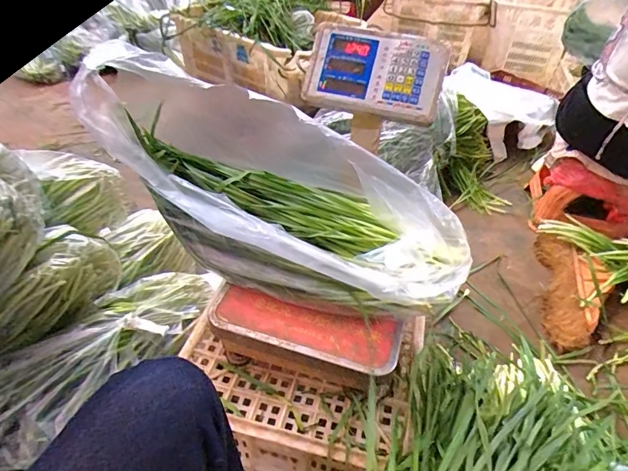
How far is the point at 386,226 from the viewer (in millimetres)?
568

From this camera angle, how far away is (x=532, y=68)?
75.49 inches

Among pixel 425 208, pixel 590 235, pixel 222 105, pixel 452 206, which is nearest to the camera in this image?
pixel 425 208

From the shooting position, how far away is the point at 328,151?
1.730ft

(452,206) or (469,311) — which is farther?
(452,206)

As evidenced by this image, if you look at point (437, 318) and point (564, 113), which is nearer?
point (437, 318)

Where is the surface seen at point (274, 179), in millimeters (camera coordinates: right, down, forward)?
(-64, -91, 665)

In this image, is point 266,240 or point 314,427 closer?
point 266,240

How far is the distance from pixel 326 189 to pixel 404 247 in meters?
0.161

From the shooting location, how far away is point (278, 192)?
652 mm

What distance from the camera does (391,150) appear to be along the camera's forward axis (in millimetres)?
1146

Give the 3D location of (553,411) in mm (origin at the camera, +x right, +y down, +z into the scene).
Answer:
(333, 245, 566)

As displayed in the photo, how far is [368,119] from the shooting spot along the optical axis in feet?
2.499

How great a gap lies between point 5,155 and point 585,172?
129.4 cm

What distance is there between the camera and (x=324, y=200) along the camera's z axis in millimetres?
627

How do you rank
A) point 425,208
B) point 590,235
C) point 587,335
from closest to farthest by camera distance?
point 425,208, point 587,335, point 590,235

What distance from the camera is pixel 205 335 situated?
2.297 feet

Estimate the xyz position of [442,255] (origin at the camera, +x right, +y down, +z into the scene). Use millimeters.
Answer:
(170, 26, 540)

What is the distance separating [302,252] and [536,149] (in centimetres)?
128.6

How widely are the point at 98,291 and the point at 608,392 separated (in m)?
1.008

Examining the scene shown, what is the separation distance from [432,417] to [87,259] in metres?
0.610

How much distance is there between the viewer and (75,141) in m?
1.271

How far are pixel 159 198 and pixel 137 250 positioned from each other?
27.5cm
